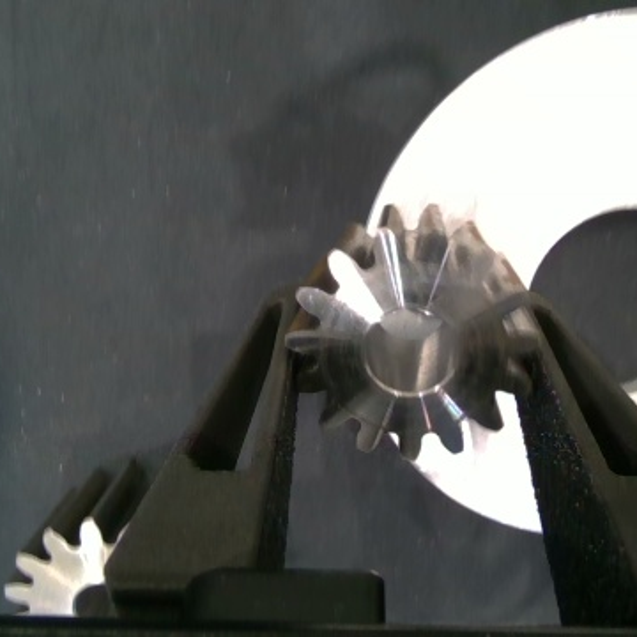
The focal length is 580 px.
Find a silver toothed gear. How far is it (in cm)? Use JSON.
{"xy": [416, 361], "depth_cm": 9.9}
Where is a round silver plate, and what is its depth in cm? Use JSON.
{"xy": [565, 140], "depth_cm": 13.8}
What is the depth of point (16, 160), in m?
0.143
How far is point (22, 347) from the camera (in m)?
0.155
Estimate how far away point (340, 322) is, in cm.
10.0
